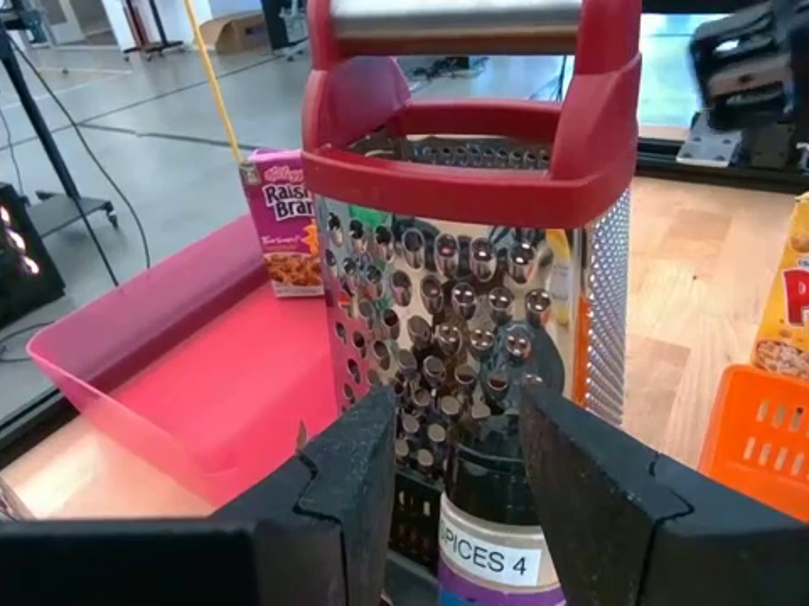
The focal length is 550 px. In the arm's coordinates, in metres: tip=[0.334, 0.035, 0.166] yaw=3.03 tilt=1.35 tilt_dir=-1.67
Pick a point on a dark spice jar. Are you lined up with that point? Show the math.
Dark spice jar: pixel (492, 547)
Going straight down, the gripper lands: below the picture
Error right in the picture ≈ 0.012 m
Error up in the picture ≈ 0.021 m
Picture right, in the arm's axes = (cos(yaw), sin(yaw)) = (cos(3.03), sin(3.03)) = (-0.994, 0.111)
Picture up, in the arm's axes = (-sin(yaw), cos(yaw)) = (-0.111, -0.994)
Move = error right · picture right + error up · picture up = 0.012 · (-0.994, 0.111) + 0.021 · (-0.111, -0.994) = (-0.014, -0.020) m
Target = tip + move = (0.334, 0.035) + (-0.014, -0.020) = (0.320, 0.015) m
Distance to move = √((-0.014)² + (-0.020)²) = 0.024 m
Lined up (within 0.02 m)? 0.024 ≥ 0.02, so no
